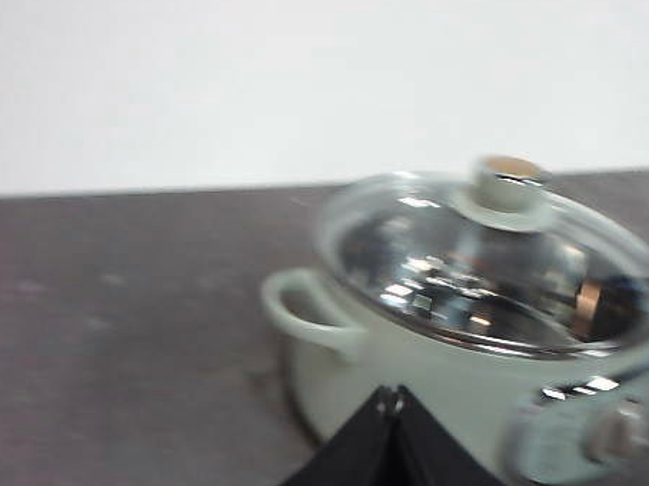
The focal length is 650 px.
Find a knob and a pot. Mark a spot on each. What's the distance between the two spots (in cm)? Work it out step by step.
Knob: at (616, 436), depth ~ 35.7 cm
Pot: at (533, 386), depth ~ 33.2 cm
Difference in the image plane ~ 6.0 cm
Depth difference = 35.7 - 33.2 = 2.5 cm
Distance = sqrt(difference in the image plane**2 + depth difference**2) = sqrt(6.0**2 + 2.5**2) = 6.5 cm
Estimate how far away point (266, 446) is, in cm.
43.1
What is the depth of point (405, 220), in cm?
47.4
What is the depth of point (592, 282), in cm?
46.7
